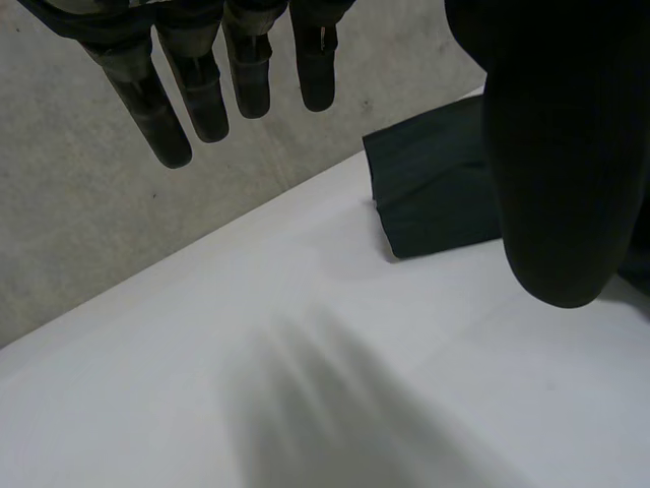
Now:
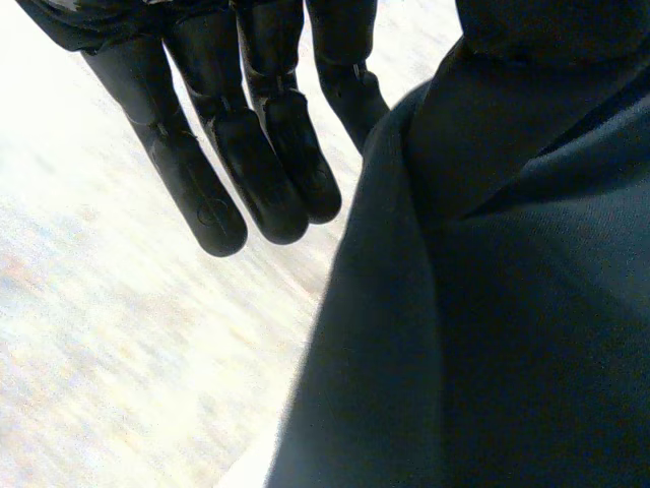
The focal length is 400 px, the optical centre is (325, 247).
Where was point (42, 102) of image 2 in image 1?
out of view
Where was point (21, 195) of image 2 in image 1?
out of view
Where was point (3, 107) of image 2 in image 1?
out of view
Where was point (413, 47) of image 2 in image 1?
out of view
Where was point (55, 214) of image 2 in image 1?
out of view
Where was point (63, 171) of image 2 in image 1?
out of view
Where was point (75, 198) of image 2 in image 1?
out of view
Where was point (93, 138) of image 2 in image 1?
out of view
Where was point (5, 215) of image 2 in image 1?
out of view
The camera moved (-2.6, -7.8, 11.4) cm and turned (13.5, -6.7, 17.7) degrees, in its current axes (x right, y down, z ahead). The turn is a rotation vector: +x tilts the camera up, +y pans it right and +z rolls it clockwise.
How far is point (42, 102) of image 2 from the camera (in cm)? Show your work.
Same point in image 1: out of view, so can't triangulate
Depth by eye ≈ 52.4 cm
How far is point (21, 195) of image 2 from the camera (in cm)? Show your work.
Same point in image 1: out of view, so can't triangulate
Depth by eye ≈ 50.7 cm
